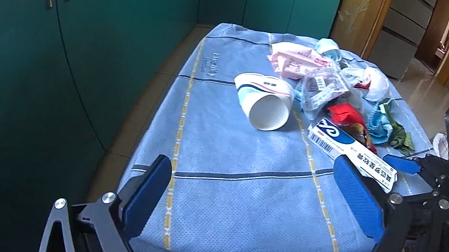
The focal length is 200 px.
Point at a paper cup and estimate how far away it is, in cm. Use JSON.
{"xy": [266, 98], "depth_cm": 22.9}
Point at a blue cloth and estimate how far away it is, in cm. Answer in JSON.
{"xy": [253, 204], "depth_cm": 17.4}
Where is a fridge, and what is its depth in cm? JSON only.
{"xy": [410, 11], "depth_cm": 135.0}
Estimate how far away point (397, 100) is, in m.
0.408
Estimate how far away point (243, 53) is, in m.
0.410
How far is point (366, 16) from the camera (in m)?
1.200
